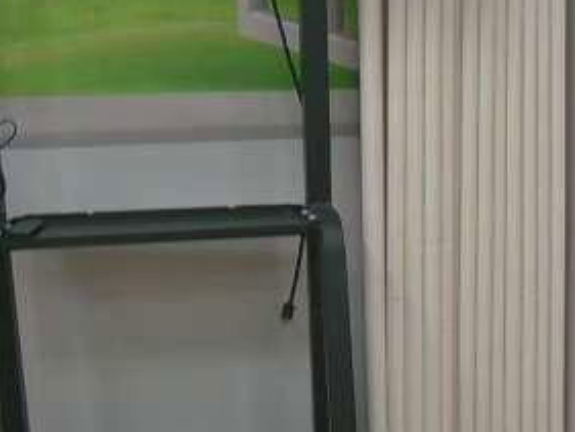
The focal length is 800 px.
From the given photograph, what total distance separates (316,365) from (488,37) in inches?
24.71

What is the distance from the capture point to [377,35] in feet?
4.40

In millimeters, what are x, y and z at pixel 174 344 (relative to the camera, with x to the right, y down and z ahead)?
(-206, 239, 1484)

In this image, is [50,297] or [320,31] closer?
[320,31]

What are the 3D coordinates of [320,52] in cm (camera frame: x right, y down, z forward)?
(5.4, -26.0, 130.3)

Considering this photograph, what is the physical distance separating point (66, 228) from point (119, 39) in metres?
0.36

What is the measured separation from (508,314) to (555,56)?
0.46 metres

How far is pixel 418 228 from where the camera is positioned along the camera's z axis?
1.37 meters

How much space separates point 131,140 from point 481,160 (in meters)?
0.60

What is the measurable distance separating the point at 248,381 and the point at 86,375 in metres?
0.29

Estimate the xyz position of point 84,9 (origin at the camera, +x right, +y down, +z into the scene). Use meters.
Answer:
(-0.332, -0.339, 1.376)

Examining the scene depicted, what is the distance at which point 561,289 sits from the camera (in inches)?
56.28

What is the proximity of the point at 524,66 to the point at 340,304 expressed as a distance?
0.52 meters

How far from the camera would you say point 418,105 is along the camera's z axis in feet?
4.41

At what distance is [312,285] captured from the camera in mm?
1362

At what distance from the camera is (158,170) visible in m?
1.43

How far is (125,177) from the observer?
4.682 ft

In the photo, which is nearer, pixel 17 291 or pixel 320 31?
pixel 320 31

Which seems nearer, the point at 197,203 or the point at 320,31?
the point at 320,31

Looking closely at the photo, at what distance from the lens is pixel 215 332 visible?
1493 mm

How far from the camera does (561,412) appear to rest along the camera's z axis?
146.5 cm
